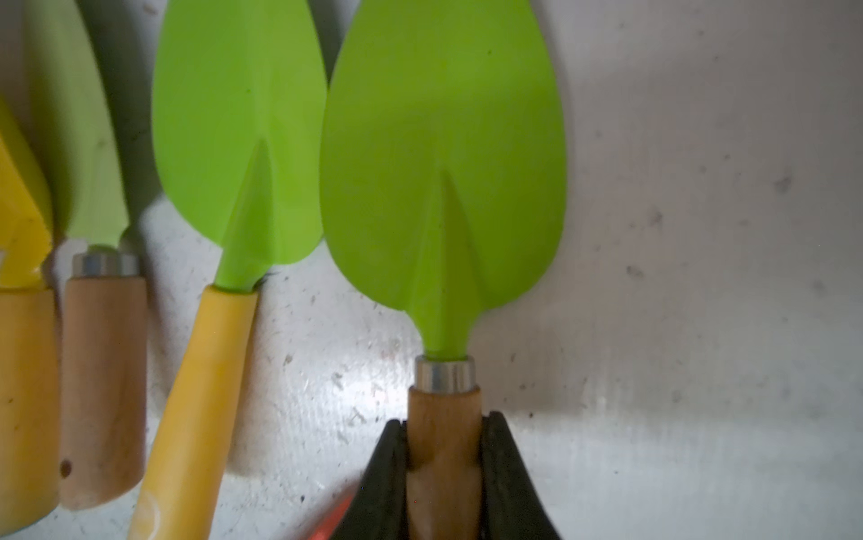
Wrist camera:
The end effector points straight at the green shovel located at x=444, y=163 after shifting 0.1 centimeters to the right and 7.3 centimeters up.
The approach-axis offset between the TCP and the green shovel is 2.8 centimeters.
